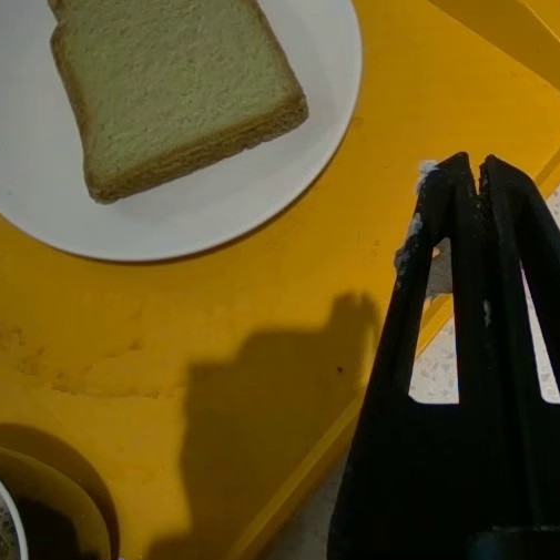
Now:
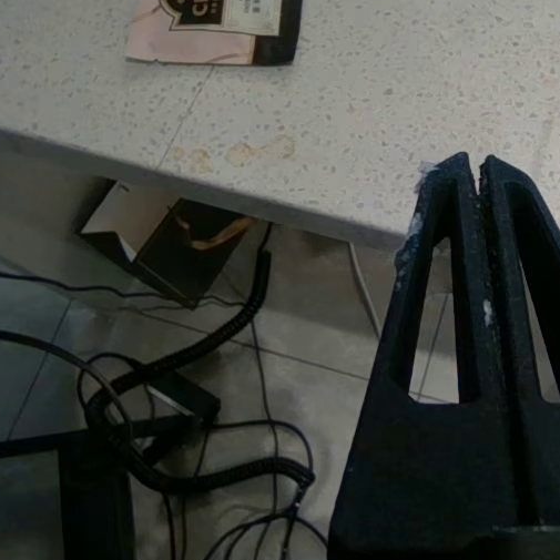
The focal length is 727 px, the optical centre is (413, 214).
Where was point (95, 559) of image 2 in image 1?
out of view
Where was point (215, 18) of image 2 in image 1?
out of view
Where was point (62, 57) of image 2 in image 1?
out of view
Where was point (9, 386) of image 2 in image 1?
out of view
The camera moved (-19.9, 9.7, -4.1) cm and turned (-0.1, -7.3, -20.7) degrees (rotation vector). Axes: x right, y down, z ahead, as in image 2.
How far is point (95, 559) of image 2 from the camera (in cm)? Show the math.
Same point in image 1: out of view, so can't triangulate
Depth by eye ≈ 99.6 cm
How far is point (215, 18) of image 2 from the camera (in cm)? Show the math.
Same point in image 1: out of view, so can't triangulate
Depth by eye ≈ 39.1 cm
